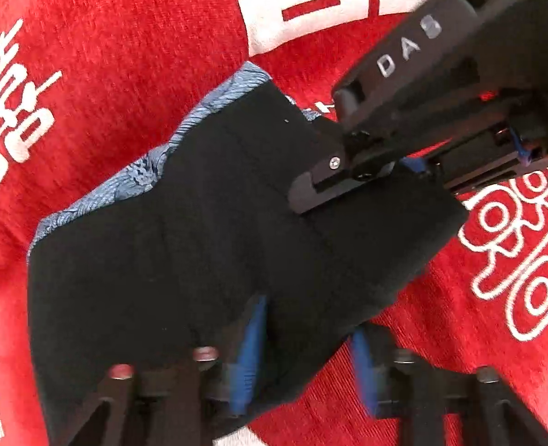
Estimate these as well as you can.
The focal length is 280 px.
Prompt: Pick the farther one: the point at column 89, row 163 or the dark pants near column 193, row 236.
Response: The point at column 89, row 163 is the farther one.

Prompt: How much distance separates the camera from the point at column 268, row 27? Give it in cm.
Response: Close to 24.5 cm.

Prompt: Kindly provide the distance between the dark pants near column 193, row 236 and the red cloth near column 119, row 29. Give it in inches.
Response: 8.2 in

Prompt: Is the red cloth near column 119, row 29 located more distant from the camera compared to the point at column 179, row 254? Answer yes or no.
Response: yes

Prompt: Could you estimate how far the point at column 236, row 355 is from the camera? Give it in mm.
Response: About 77 mm from the camera.

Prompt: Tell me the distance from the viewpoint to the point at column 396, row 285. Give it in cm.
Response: 9.8 cm, roughly.

